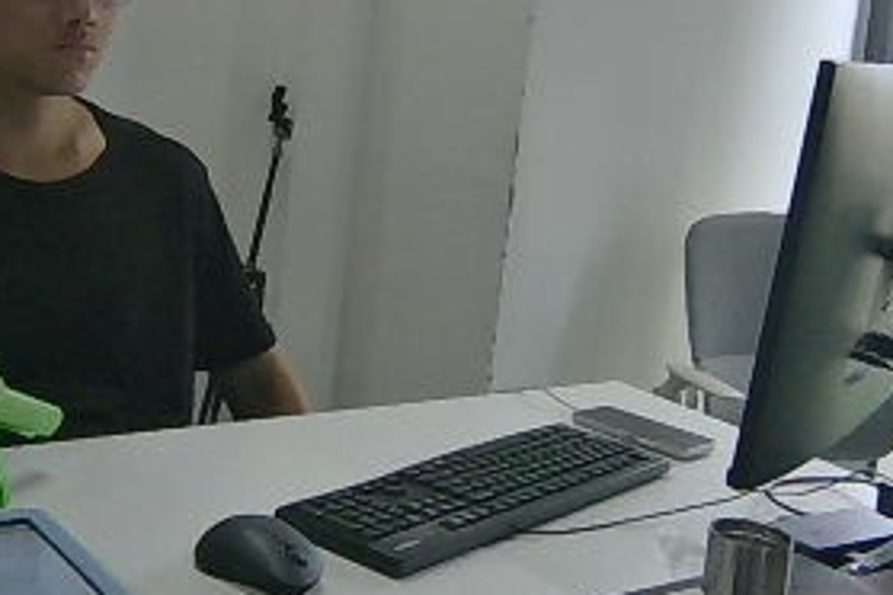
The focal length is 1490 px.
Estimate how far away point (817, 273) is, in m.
1.076
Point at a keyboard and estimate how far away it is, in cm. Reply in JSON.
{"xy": [433, 510], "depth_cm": 129.6}
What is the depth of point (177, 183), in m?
1.640
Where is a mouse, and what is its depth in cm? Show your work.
Position in the image: (260, 555)
Opposite edges: (204, 533), (319, 571)
Apparent size = √((319 - 204)² + (571 - 533)²) = 121 px
True size ≈ 9.5 cm
Depth = focal length × true size / apparent size = 1490 × 9.5 / 121 = 117.0 cm
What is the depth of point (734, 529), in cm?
104.0
